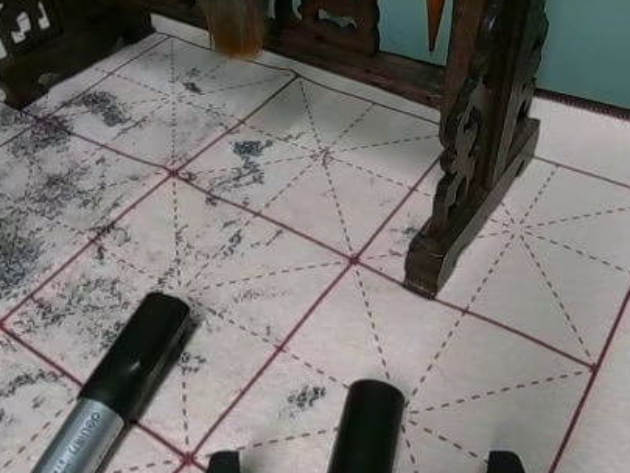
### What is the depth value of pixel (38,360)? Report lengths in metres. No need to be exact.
0.22

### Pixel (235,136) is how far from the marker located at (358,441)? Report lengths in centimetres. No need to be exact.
18

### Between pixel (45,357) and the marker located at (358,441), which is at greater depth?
pixel (45,357)

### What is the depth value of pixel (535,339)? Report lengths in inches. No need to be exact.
8

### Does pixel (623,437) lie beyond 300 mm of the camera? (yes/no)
no

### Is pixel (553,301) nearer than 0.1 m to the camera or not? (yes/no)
no

